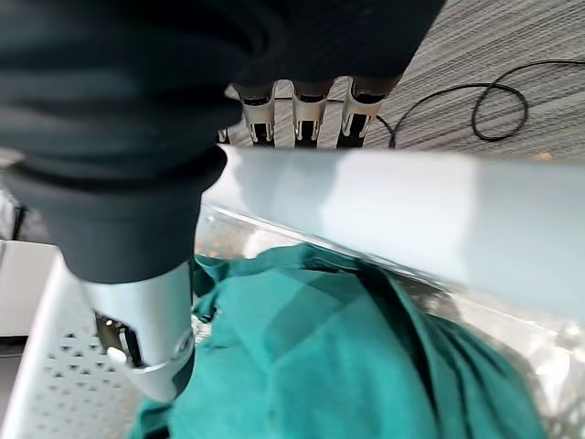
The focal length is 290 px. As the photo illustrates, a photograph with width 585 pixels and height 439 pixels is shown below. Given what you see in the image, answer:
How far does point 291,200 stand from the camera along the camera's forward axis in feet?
0.371

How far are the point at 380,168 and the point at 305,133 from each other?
0.084m

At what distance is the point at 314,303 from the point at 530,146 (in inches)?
24.29

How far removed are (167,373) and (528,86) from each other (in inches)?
29.42

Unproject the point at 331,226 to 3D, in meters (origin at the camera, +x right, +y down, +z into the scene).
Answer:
(0.020, -0.003, 0.106)

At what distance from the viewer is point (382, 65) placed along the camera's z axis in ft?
0.274

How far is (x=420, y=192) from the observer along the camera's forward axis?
0.081 metres

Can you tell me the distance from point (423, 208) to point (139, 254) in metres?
0.075

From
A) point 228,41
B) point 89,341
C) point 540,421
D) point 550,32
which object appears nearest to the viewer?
point 228,41

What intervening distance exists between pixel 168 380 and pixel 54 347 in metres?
0.151

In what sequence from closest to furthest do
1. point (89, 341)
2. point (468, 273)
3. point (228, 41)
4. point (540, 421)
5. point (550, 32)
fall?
point (228, 41) < point (468, 273) < point (540, 421) < point (89, 341) < point (550, 32)

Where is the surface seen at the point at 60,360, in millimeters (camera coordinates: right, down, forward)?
(-139, 82, 185)

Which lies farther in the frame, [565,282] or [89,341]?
[89,341]

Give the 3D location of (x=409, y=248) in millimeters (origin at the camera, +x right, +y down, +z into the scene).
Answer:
(41, 5, 89)

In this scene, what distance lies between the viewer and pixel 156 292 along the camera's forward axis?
0.071 metres

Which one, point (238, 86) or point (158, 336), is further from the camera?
point (238, 86)

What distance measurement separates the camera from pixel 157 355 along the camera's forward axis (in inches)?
3.00

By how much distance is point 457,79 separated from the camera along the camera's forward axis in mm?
613

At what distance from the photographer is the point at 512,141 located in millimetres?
537

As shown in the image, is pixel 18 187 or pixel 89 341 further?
pixel 89 341

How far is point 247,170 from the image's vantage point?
0.417 feet

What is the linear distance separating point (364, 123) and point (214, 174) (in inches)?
3.48

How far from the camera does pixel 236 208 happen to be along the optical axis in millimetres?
137
